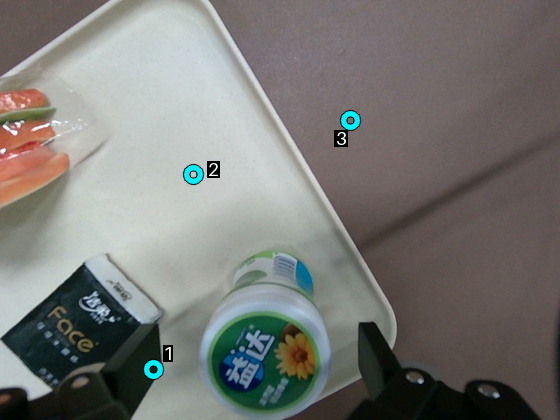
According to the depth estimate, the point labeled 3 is 0.201 m from the camera.
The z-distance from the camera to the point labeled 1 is 0.132 m.
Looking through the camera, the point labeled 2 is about 0.207 m away.
